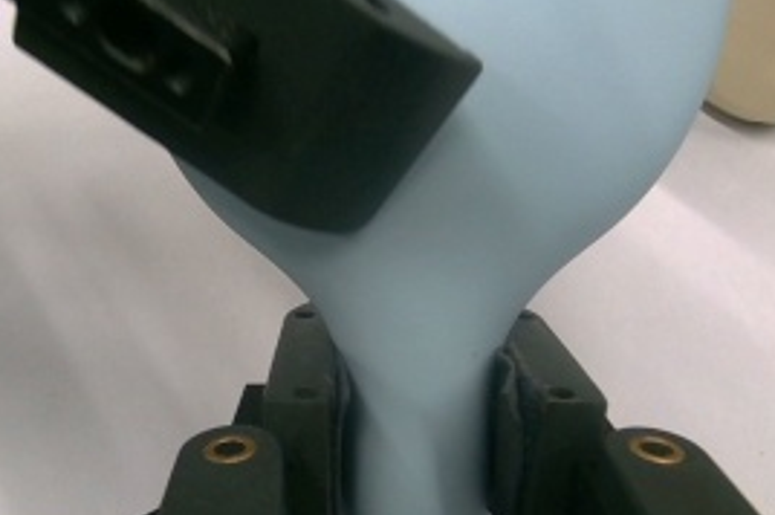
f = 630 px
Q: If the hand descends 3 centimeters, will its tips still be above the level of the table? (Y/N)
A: Y
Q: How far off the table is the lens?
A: ~16.0 centimeters
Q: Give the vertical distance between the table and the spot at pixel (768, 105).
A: ~1.5 centimeters
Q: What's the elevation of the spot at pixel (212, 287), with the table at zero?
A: ~0.0 centimeters
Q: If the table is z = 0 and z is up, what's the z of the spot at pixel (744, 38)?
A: ~3.5 centimeters
